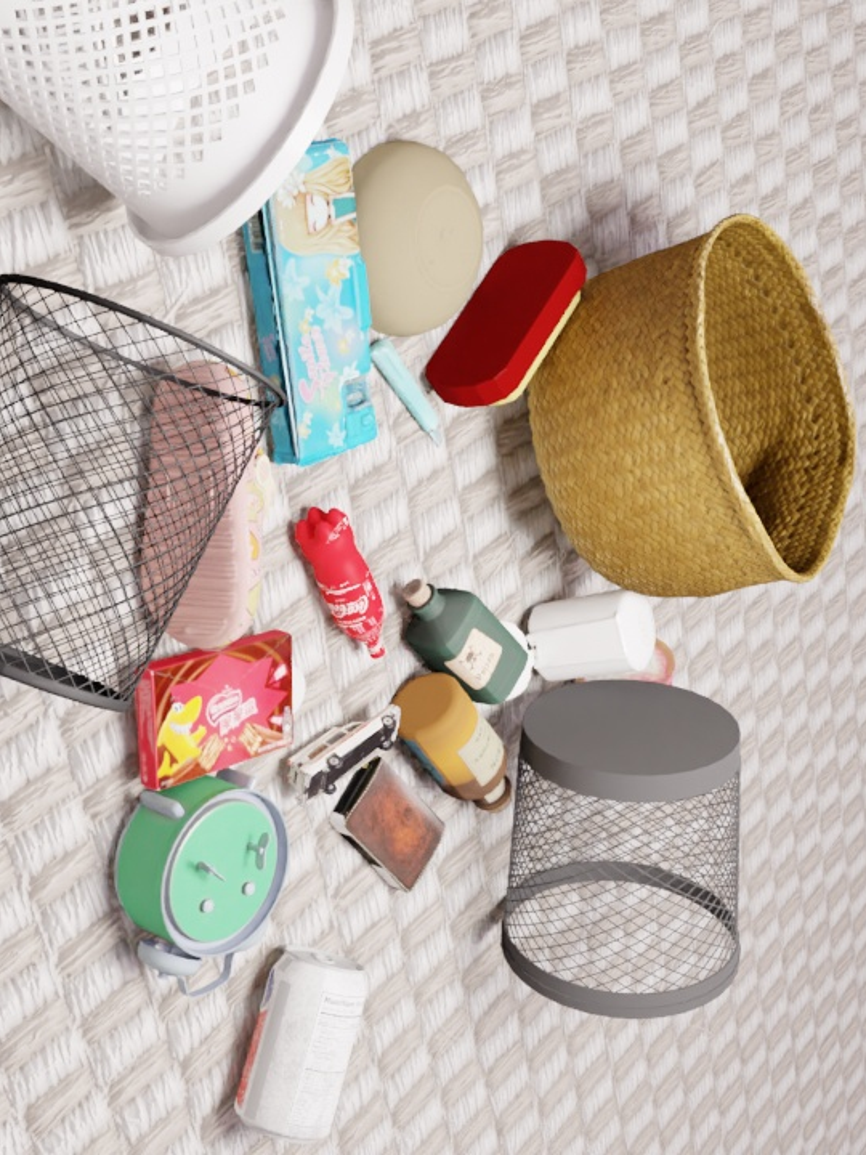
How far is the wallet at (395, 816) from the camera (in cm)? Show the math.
Edge pixels: (349, 781), (429, 862)
Actual span ≈ 9.6 cm
Span in pixels = √((429 − 349)² + (862 − 781)²) = 114 px
Focal length ≈ 1470 px
Depth = focal length × actual span ÷ span in pixels = 1470 × 9.6 ÷ 114 = 123.8 cm
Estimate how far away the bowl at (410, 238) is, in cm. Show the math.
Edge pixels: (398, 139), (426, 332)
Actual span ≈ 15.3 cm
Span in pixels = √((426 − 398)² + (332 − 139)²) = 195 px
Depth = focal length × actual span ÷ span in pixels = 1470 × 15.3 ÷ 195 = 115.3 cm
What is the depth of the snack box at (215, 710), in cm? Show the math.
Edge pixels: (137, 730), (295, 688)
Actual span ≈ 11.8 cm
Span in pixels = √((295 − 137)² + (730 − 688)²) = 163 px
Depth = focal length × actual span ÷ span in pixels = 1470 × 11.8 ÷ 163 = 106.4 cm
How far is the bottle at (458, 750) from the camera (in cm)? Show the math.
Edge pixels: (407, 680), (505, 805)
Actual span ≈ 13.8 cm
Span in pixels = √((505 − 407)² + (805 − 680)²) = 159 px
Depth = focal length × actual span ÷ span in pixels = 1470 × 13.8 ÷ 159 = 127.6 cm
